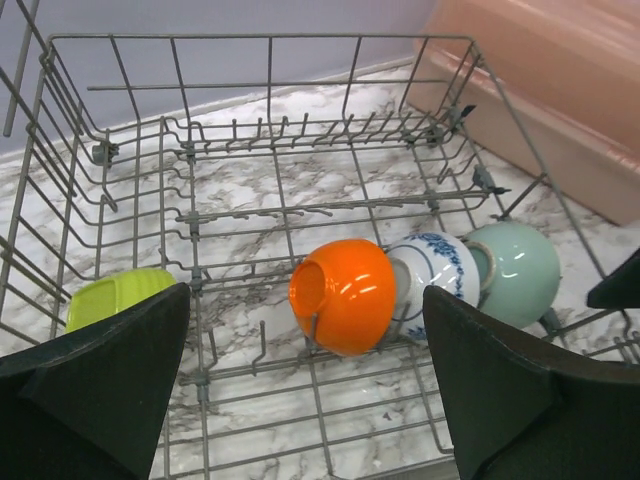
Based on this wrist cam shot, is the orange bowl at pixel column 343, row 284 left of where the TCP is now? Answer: no
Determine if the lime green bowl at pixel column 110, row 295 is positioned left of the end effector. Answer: yes
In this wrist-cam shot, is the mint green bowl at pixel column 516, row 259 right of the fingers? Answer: yes
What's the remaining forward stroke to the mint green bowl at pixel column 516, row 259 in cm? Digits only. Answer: 14.9
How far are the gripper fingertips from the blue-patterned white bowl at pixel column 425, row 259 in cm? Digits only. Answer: 24.1
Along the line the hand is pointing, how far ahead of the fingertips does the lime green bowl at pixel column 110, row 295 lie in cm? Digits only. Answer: 9.8
